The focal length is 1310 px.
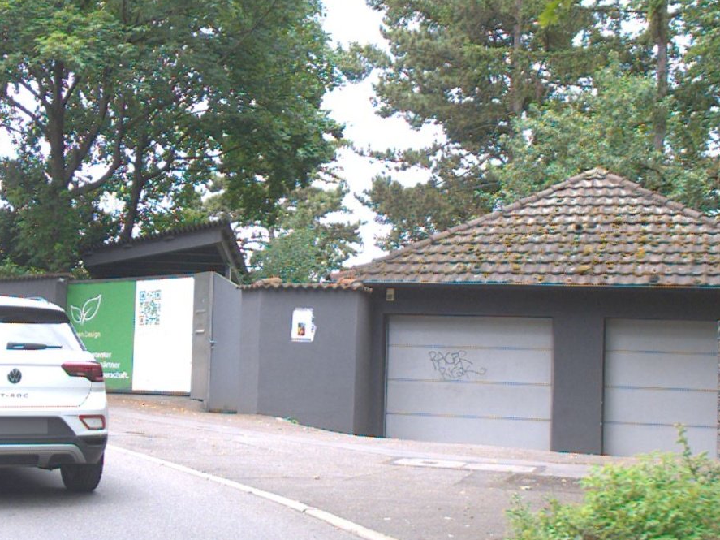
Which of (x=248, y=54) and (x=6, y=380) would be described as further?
(x=248, y=54)

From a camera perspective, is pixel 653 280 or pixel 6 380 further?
pixel 653 280

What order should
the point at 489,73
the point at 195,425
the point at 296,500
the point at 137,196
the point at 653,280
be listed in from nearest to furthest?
the point at 296,500
the point at 195,425
the point at 653,280
the point at 137,196
the point at 489,73

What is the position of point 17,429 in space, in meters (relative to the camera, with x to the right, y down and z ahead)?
(-2.48, 1.10, 9.29)

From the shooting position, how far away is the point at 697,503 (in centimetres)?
760

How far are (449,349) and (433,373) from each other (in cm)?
41

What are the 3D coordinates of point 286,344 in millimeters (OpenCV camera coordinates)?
(-1106, 1061, 19572)

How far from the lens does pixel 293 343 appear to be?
19569 mm

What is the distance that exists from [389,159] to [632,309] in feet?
47.1

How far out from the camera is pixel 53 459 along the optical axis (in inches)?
368

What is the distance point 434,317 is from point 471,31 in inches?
597

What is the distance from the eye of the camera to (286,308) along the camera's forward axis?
19622 mm

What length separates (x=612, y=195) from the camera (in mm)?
21848

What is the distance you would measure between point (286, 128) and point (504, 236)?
20.4 ft

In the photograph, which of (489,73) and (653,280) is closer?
(653,280)

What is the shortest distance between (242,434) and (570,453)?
4.01 meters

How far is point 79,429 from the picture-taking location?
9.41 meters

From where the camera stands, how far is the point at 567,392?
64.1ft

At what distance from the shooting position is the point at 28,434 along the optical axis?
9299 mm

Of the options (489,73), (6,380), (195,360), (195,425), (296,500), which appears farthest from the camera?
(489,73)

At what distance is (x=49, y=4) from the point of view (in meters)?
20.9

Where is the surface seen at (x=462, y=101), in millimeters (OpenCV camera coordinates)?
(2572, -4053, 33886)

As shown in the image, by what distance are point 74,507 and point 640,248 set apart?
1219cm
